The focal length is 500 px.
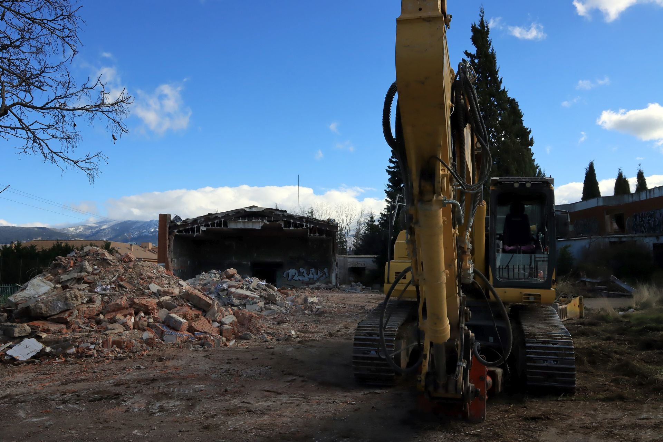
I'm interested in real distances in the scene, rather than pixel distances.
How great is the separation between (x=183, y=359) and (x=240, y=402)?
3049 mm

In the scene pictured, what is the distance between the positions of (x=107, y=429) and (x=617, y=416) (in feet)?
17.3

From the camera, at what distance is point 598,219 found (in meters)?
33.9

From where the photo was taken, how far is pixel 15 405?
5984 mm

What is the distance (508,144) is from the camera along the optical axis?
98.7ft

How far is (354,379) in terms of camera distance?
22.8 feet

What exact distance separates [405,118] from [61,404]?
5.45 meters

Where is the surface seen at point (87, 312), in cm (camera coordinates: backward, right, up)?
(-1033, -504, -189)

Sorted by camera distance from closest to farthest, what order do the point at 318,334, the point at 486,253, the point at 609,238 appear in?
the point at 486,253
the point at 318,334
the point at 609,238

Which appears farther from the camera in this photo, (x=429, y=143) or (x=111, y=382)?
(x=111, y=382)

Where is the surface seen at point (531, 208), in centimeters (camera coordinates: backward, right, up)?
(-680, 272, 17)

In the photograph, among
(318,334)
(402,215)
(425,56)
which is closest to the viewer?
(425,56)

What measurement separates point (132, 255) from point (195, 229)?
11.6 meters

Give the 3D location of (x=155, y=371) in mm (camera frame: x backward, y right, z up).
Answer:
(-7801, -2748, -2349)

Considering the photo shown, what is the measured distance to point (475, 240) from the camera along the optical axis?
21.2 feet

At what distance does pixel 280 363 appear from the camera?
27.5 feet

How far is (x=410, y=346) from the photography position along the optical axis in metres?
5.30

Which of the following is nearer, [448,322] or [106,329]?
[448,322]

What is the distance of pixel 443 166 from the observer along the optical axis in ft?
11.1

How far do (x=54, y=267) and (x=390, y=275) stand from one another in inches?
387

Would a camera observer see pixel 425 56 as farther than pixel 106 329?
No

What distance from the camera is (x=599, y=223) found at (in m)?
33.6

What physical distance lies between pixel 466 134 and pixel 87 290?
1005cm
